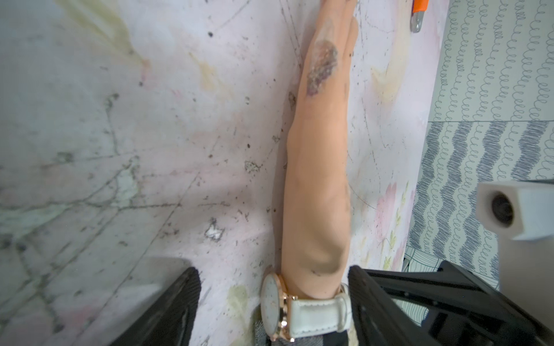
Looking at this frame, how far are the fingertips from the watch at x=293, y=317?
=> 2.4 cm away.
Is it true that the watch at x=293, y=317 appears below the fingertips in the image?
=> Yes.
